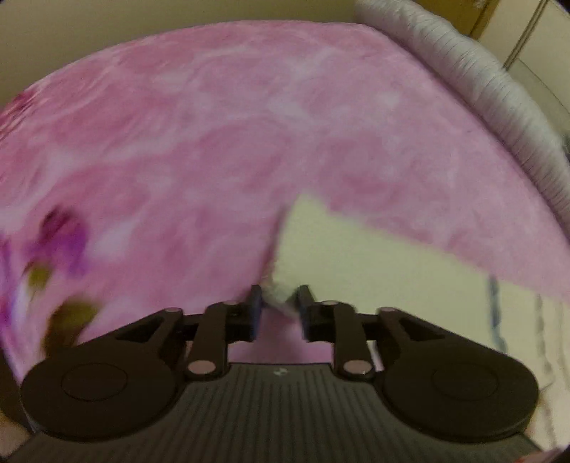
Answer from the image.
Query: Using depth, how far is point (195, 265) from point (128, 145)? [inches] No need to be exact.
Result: 5 inches
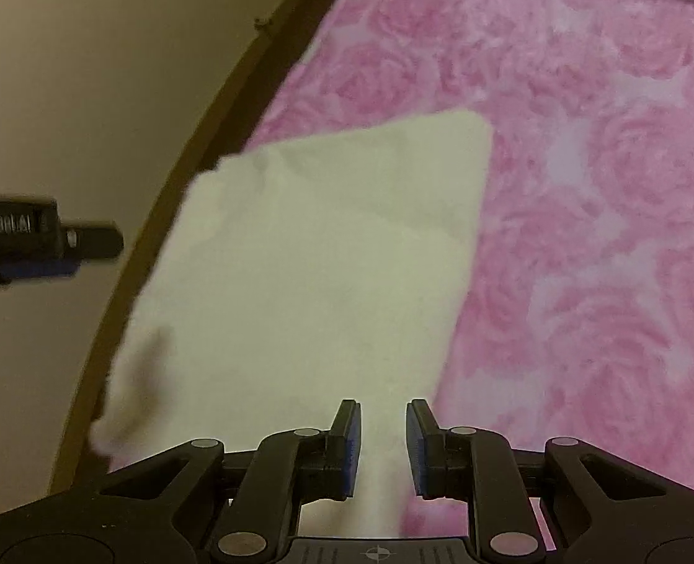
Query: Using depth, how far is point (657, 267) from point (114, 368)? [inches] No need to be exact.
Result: 16 inches
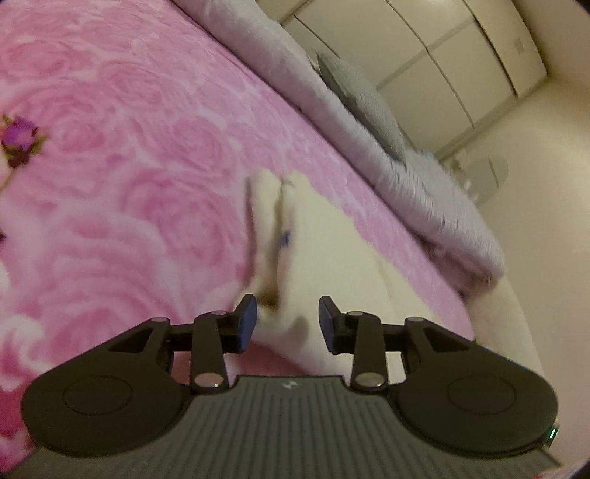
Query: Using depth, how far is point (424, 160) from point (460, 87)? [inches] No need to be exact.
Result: 47 inches
